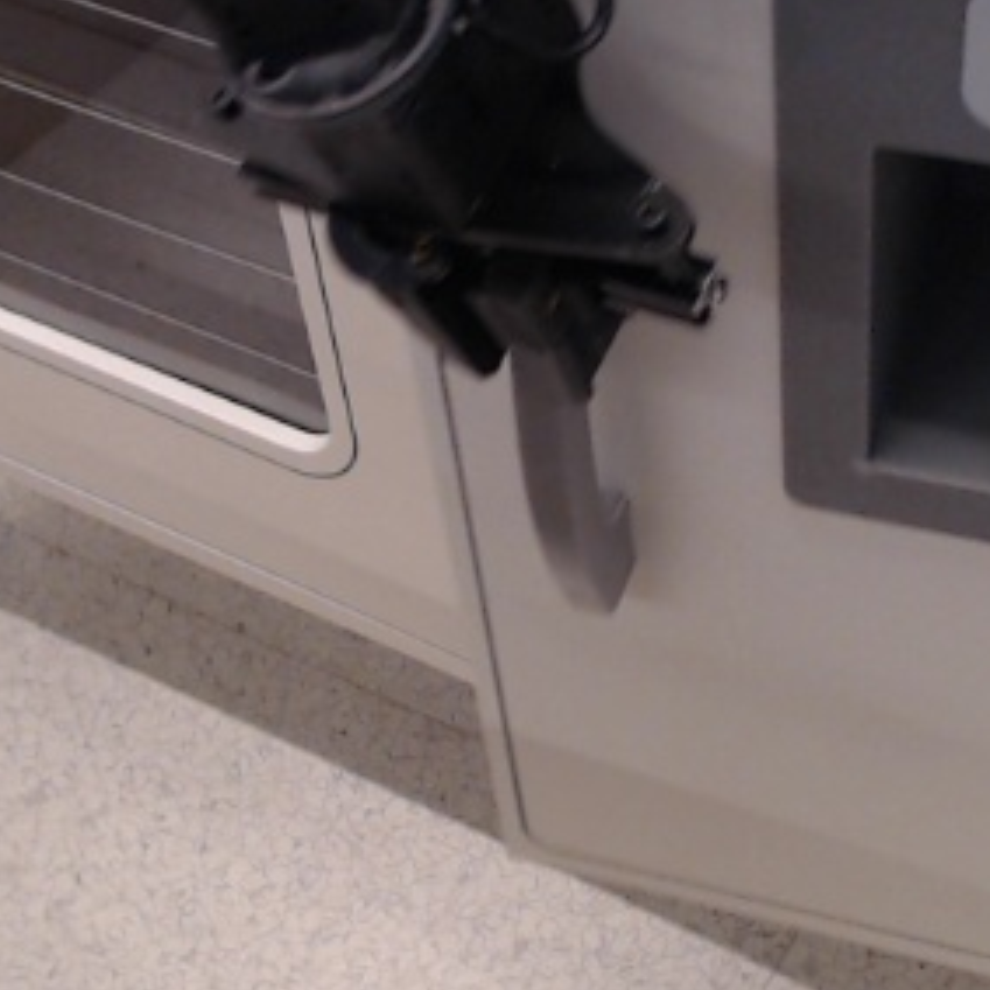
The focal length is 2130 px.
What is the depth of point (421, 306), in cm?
41.5
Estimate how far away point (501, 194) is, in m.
0.371
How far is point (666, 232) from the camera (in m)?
0.359
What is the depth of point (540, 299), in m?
0.380
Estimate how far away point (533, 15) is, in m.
0.370
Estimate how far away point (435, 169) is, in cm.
35.7
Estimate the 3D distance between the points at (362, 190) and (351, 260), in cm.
3.1
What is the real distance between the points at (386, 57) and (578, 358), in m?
0.090
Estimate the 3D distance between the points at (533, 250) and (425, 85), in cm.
4.5
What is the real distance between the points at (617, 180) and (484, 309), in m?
0.080
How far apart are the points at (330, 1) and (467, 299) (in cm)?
11.5
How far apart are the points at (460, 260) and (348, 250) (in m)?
0.028
